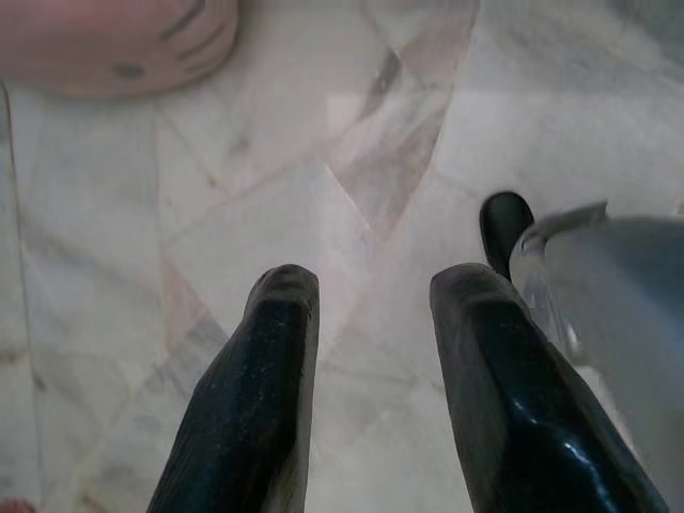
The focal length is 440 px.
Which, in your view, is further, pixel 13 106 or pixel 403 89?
pixel 13 106

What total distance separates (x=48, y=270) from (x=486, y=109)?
0.76 metres

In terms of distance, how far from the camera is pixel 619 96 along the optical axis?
554 millimetres

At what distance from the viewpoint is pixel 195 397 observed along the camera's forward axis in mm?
63

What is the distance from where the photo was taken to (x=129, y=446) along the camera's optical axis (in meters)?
0.77

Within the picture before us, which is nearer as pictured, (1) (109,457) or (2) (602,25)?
(2) (602,25)

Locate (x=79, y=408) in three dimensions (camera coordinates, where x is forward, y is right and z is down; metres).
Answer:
(0.778, -0.485, 0.279)

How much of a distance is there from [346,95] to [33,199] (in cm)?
58.9

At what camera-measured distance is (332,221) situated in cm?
62.2

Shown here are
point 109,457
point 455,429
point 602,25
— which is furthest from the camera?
point 109,457

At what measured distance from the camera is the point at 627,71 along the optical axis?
0.55 meters

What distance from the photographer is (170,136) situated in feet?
2.20

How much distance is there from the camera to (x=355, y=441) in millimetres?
656

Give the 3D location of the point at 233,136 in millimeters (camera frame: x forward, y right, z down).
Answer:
(644, -168, -179)

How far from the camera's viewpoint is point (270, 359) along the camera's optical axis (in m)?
0.06

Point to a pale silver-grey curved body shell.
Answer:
(615, 278)

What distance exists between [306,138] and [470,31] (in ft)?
0.86

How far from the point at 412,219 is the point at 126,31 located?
40.8 centimetres
